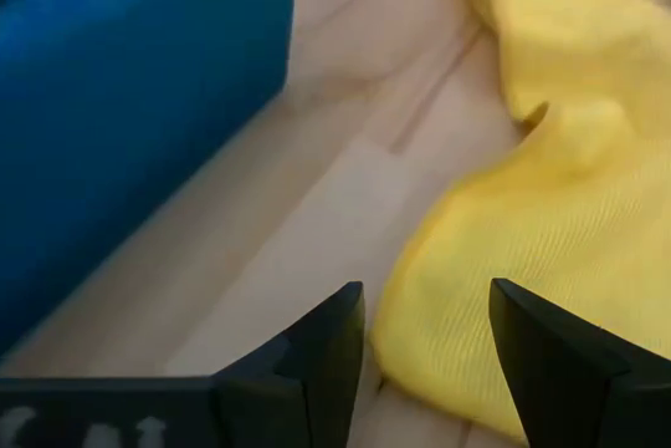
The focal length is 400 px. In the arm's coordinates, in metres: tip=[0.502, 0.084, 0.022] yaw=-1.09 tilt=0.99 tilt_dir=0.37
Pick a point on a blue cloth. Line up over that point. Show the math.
Blue cloth: pixel (128, 80)
Going straight down, the gripper lands at: (412, 322)
Gap right in the image ≈ -0.081 m
Gap up in the image ≈ 0.040 m
Image right, in the arm's axes = (cos(yaw), sin(yaw)) = (cos(-1.09), sin(-1.09)) = (0.462, -0.887)
Image up, in the arm's axes = (-sin(yaw), cos(yaw)) = (0.887, 0.462)
Move = gap right × image right + gap up × image up = -0.081 × (0.462, -0.887) + 0.040 × (0.887, 0.462) = (-0.002, 0.090) m
Goal = tip + move = (0.502, 0.084) + (-0.002, 0.090) = (0.500, 0.174) m
Length of the move = √((-0.002)² + 0.090²) = 0.090 m
Already lined up (within 0.02 m)? 0.090 ≥ 0.02, so no
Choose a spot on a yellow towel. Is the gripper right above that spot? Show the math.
Yellow towel: pixel (623, 217)
Going straight down, the gripper lands at: (412, 322)
Gap right in the image ≈ 0.082 m
Gap up in the image ≈ 0.043 m
Image right, in the arm's axes = (cos(yaw), sin(yaw)) = (cos(-1.09), sin(-1.09)) = (0.462, -0.887)
Image up, in the arm's axes = (-sin(yaw), cos(yaw)) = (0.887, 0.462)
Move = gap right × image right + gap up × image up = 0.082 × (0.462, -0.887) + 0.043 × (0.887, 0.462) = (0.076, -0.053) m
Goal = tip + move = (0.502, 0.084) + (0.076, -0.053) = (0.578, 0.031) m
Length of the move = √(0.076² + (-0.053)²) = 0.093 m
Lined up (within 0.02 m)? 0.093 ≥ 0.02, so no
